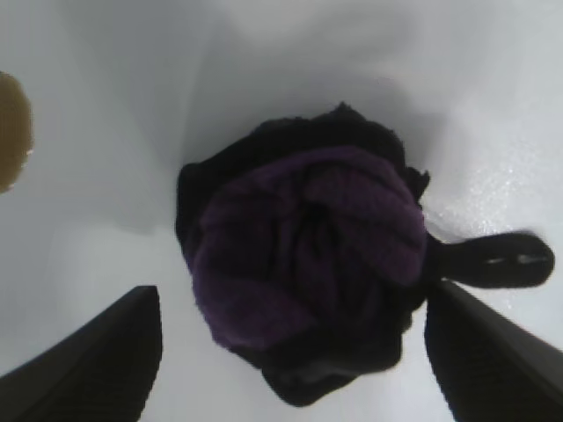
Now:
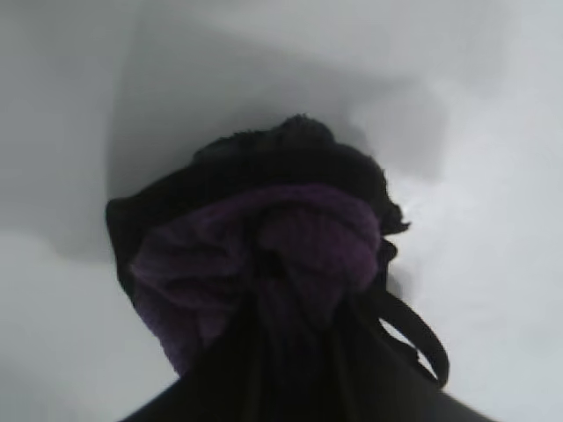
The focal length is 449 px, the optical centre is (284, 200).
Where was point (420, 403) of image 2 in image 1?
on the gripper
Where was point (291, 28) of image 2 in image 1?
[116, 48]
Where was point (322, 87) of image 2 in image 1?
[147, 86]
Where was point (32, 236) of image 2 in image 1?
out of view
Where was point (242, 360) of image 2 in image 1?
on the gripper
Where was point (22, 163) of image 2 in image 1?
out of view
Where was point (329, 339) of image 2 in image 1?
on the gripper
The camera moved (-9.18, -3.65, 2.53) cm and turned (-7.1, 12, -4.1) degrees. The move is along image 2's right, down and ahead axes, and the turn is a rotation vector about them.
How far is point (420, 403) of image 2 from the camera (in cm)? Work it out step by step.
In image 1: it moves with the camera, so can't triangulate
Depth by eye ≈ 6.6 cm
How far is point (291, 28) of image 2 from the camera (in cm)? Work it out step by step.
In image 1: (116, 48)
Lens distortion: small
With the camera's turn undone = (116, 48) rotated by (7.1, -12, 4.1) degrees = (0, -56)
Shift in x = 0 - 291 = -291 px
Pixels from centre = 0 - 284 = -284 px
Depth = (focal length · move right - pixels from centre · move ahead) / shift = (449 · (-9.18) - (-284) · 2.53) / (-291) = (-4121.82 - (-718.52)) / (-291) = -3403.3 / (-291) = 11.7 cm
